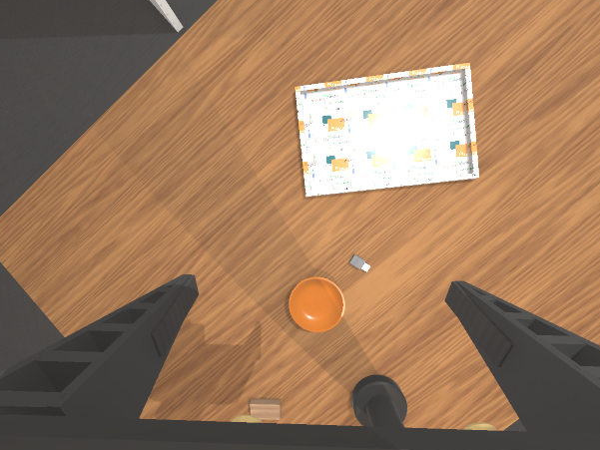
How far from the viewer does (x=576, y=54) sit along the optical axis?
0.379 m

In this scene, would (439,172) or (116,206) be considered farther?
(116,206)

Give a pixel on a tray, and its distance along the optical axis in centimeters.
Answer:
(387, 131), 39.0 centimeters

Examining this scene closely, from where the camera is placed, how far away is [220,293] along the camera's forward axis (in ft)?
1.351

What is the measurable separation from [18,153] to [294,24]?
5.225ft

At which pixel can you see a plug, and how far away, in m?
(359, 262), 0.393 m

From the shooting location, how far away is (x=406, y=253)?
0.397m

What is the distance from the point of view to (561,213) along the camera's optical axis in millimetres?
386

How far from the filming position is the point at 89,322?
42.3cm

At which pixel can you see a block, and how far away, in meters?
(266, 408), 0.399 meters

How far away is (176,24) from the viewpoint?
1044 millimetres

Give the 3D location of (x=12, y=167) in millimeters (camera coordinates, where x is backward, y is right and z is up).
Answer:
(-1130, -1460, 291)

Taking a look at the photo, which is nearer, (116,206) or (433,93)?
(433,93)

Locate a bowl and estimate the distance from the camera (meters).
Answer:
(316, 304), 0.402 meters

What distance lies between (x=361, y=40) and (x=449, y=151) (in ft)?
0.783

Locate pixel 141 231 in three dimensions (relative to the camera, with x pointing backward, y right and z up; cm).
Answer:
(-41.4, -29.3, -1.4)

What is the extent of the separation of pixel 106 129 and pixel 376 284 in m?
0.563

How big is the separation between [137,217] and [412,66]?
0.550m

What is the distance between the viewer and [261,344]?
0.411 metres

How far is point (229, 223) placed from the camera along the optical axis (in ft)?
1.337
